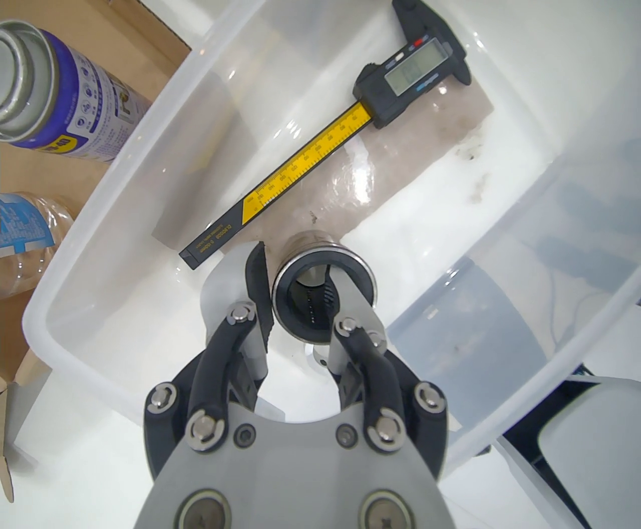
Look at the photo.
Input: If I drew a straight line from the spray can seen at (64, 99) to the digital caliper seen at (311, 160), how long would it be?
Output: Approx. 12.2 centimeters
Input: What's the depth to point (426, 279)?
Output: Approx. 19.0 centimeters
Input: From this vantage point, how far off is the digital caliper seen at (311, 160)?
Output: Approx. 15.8 centimeters
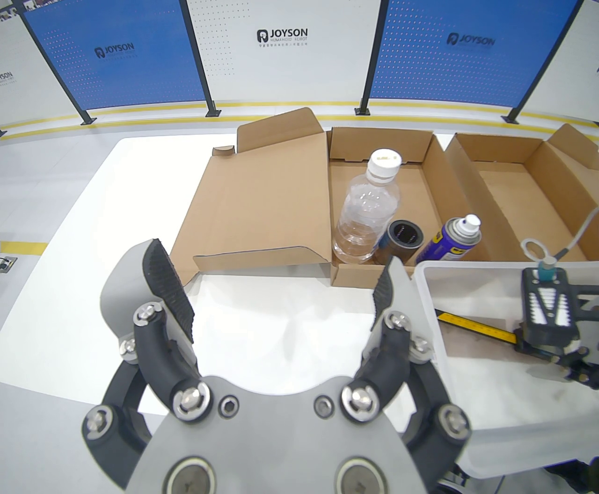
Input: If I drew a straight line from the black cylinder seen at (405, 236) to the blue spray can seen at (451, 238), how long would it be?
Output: Approx. 5.8 centimeters
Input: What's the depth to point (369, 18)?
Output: Approx. 154.4 centimeters
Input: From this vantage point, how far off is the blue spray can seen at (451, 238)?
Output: Approx. 27.8 centimeters
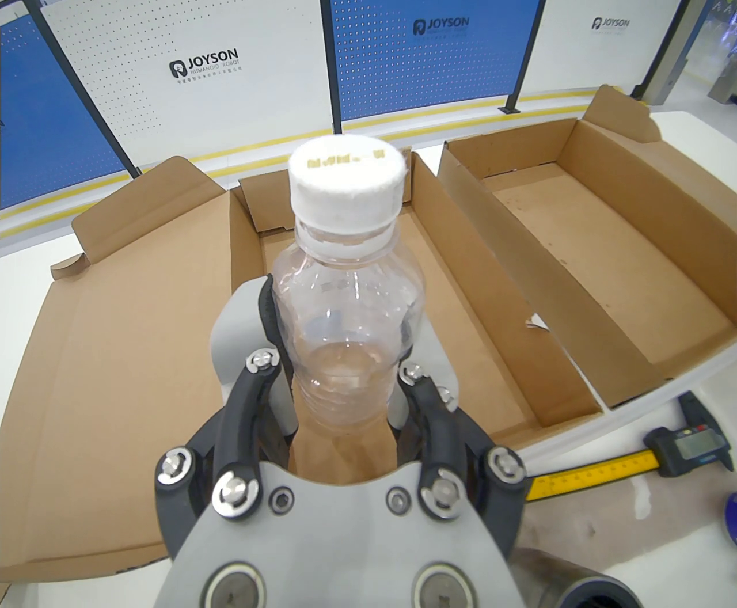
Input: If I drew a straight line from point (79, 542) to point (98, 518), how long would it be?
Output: Approx. 2.2 centimeters
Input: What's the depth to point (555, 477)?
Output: Approx. 18.9 centimeters
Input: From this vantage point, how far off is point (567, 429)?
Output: Approx. 13.1 centimeters
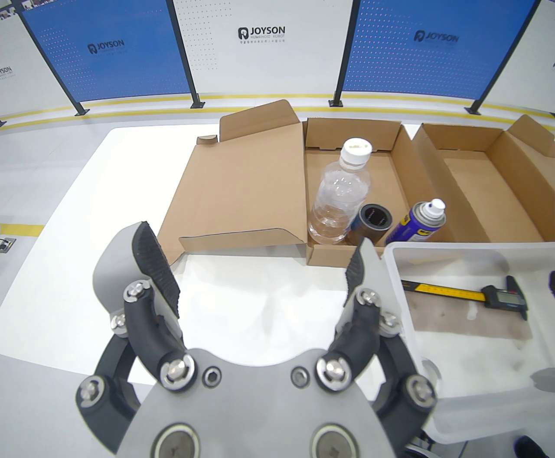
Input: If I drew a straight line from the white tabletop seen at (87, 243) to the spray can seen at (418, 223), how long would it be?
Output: Approx. 56.8 centimeters
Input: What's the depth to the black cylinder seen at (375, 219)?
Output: Approx. 32.5 centimeters
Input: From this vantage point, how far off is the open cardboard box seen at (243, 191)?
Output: Approx. 39.1 centimeters
